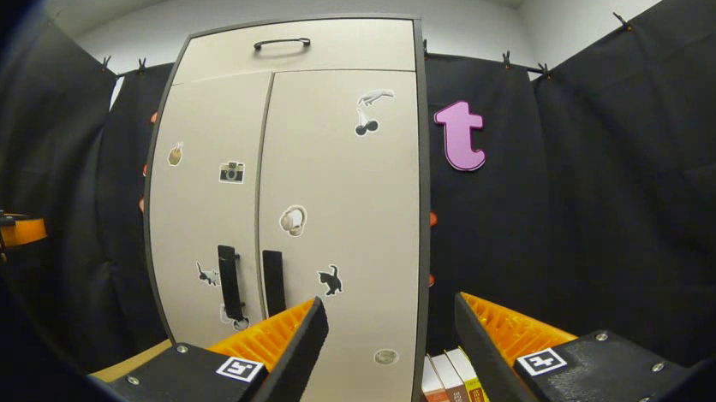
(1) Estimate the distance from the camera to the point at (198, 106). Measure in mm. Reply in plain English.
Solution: Estimated at 435 mm.
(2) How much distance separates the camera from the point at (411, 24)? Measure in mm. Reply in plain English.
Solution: Depth: 465 mm.
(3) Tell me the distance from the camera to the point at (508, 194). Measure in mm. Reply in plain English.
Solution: It's 879 mm away.
